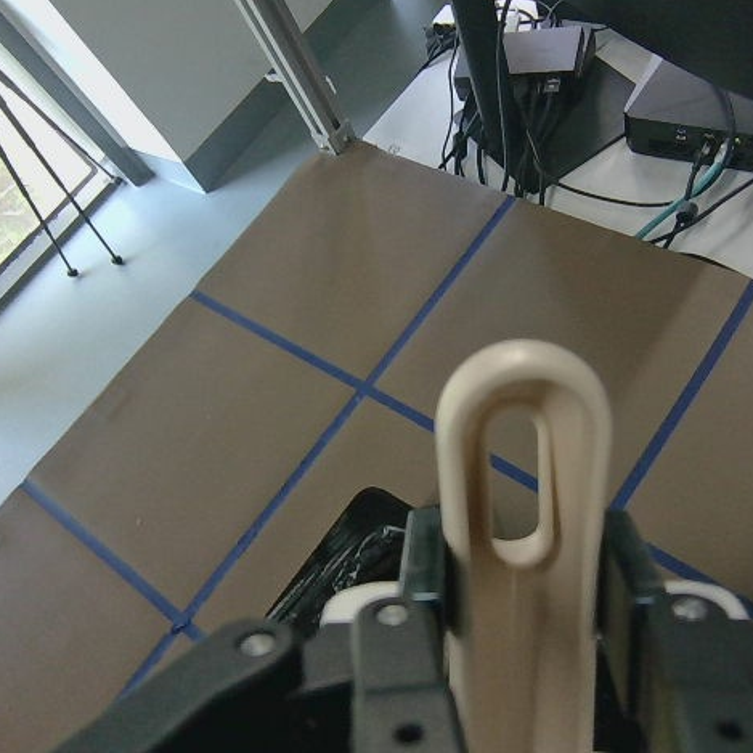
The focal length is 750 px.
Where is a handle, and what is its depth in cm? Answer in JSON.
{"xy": [522, 631], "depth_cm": 15.8}
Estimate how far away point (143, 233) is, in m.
1.942
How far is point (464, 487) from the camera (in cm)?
13.9
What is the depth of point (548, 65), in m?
0.805
